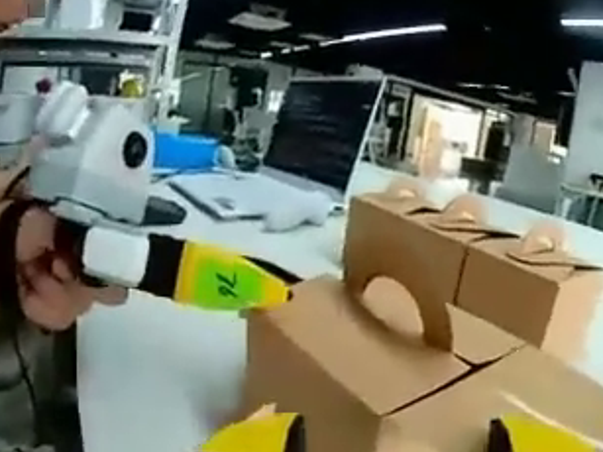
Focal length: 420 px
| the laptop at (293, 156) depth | 912 millimetres |
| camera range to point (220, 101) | 5763 millimetres |
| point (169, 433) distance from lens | 204 millimetres |
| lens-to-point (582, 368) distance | 279 millimetres |
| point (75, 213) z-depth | 177 millimetres |
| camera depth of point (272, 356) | 180 millimetres |
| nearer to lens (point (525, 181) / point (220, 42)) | Point (525, 181) |
